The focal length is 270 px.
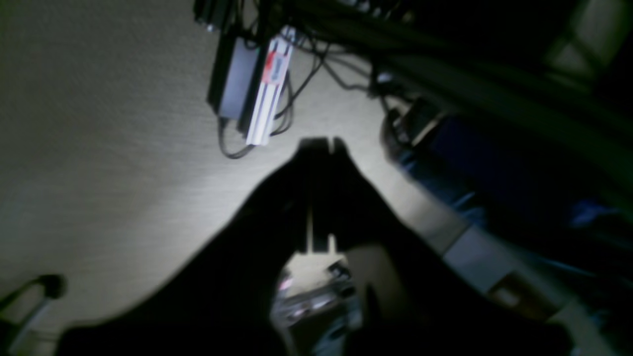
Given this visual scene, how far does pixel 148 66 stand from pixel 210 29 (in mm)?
157

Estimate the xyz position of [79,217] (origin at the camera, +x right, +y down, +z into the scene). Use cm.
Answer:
(-64.5, 9.8, 70.8)

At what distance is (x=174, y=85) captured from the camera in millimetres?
623

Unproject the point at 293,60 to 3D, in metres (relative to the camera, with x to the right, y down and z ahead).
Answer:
(-0.075, -0.326, 0.727)

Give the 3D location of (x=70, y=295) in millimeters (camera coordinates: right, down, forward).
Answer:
(-796, 363, 837)

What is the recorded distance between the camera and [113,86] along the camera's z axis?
22.41 inches

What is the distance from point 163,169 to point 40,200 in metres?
0.277

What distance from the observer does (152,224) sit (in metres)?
0.824

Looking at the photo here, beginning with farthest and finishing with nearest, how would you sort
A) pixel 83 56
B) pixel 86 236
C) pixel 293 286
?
pixel 293 286, pixel 86 236, pixel 83 56

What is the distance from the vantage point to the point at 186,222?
0.878 meters

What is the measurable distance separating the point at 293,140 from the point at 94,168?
531mm

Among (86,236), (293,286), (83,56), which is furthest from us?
(293,286)

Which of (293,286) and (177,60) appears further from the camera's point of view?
(293,286)

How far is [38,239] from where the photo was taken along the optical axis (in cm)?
69.0

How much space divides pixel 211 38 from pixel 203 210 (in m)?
0.518

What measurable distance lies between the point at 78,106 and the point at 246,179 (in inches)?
17.92

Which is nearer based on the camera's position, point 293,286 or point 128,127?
point 128,127

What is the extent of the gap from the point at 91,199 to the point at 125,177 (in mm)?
104

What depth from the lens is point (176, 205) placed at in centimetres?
82.1

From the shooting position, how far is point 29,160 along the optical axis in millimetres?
582

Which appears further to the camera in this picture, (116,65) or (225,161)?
(225,161)

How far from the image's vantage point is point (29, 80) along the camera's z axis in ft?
1.645

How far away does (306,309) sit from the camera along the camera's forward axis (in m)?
1.713
